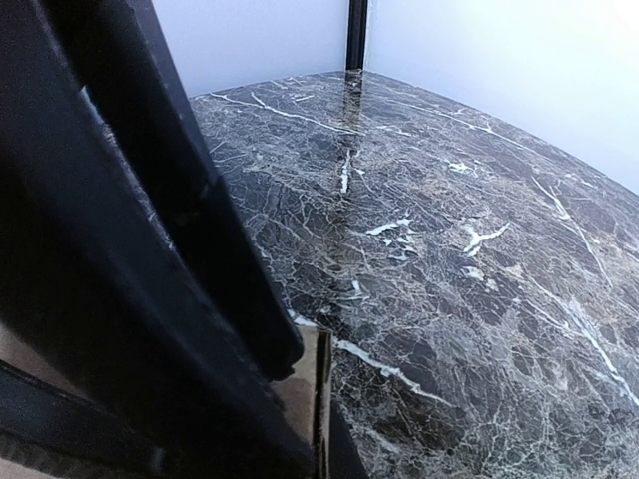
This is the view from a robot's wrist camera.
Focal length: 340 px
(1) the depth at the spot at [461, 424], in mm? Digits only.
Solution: 133
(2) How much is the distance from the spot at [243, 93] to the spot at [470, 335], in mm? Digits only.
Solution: 487
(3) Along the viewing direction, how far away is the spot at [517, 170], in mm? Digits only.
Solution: 337
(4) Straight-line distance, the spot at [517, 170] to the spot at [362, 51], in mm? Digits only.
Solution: 507
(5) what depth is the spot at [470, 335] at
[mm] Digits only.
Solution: 172
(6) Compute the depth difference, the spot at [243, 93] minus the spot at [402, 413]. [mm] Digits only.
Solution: 370
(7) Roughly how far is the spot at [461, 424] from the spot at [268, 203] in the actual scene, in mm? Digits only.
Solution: 203
